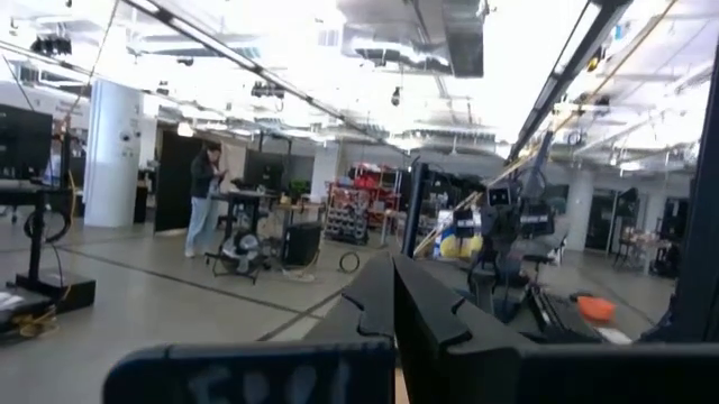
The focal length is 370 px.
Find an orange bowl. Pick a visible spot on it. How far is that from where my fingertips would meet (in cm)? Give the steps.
Where the fingertips would meet: pixel (396, 268), depth ≈ 11.0 cm
Orange bowl: pixel (598, 309), depth ≈ 123.0 cm
Ahead = object depth − fingertip depth = 123.0 − 11.0 = 112.0 cm
Right of the fingertips ≈ 79.4 cm
Down from the fingertips ≈ 33.6 cm
Distance = √(ahead² + right² + down²) = √(112.0² + 79.4² + 33.6²) = 141.3 cm
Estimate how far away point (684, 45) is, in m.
3.371
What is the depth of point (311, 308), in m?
3.001
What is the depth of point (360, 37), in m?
3.697
